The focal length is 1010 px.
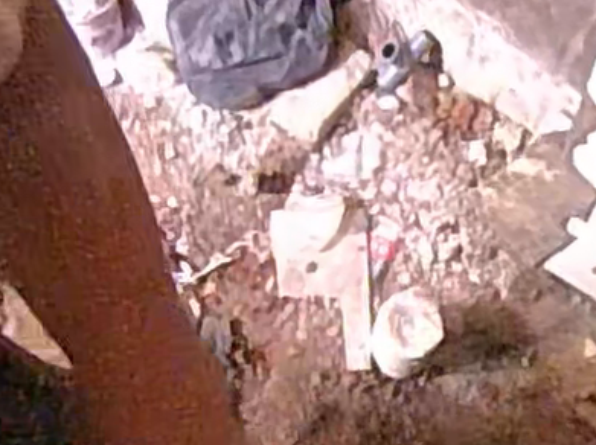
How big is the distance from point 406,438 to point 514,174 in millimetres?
429

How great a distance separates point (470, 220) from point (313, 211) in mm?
233

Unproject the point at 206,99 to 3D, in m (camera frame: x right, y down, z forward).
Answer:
(-0.135, -0.182, 1.504)

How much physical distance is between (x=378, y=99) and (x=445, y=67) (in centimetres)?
11.3

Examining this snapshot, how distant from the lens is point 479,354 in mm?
1513

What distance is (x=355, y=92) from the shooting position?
4.996ft

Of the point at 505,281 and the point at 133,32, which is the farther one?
the point at 133,32

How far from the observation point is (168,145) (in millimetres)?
1529

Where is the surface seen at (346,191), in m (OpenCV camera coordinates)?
(0.073, -0.047, 1.515)

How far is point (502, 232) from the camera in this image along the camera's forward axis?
4.825 feet

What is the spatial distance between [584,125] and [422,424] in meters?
0.528

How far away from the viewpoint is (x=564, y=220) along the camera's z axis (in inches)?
54.09

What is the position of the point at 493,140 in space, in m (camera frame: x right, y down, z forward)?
(0.294, -0.123, 1.514)

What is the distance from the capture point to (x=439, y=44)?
1.511 meters

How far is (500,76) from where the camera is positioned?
4.742 feet

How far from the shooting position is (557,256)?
1420 millimetres

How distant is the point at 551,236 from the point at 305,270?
356mm

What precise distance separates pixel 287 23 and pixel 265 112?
13.5cm

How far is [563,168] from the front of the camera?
1.325m

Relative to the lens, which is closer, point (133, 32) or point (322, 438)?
point (322, 438)
